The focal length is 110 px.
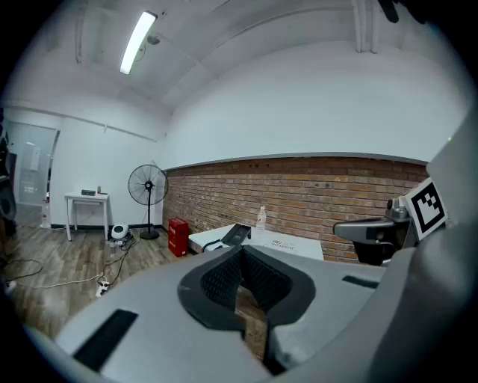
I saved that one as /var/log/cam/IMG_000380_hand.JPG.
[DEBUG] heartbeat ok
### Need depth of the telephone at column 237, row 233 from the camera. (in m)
0.703m

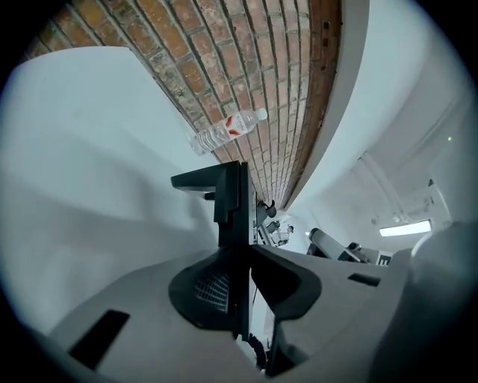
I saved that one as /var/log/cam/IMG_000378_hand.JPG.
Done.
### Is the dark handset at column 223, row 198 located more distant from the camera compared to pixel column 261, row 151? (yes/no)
no

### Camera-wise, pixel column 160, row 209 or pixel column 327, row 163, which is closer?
pixel column 160, row 209

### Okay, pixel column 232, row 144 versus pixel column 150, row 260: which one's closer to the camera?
pixel column 150, row 260

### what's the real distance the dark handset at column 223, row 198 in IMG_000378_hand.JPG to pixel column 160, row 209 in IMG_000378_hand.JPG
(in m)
0.070m

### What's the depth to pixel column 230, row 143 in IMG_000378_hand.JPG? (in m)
0.508m

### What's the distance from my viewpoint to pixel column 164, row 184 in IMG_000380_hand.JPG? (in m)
2.492m

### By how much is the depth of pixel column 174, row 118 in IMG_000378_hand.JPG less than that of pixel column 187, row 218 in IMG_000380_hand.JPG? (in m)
1.549m

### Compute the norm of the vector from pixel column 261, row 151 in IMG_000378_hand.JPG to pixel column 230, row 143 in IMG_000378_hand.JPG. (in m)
0.220m

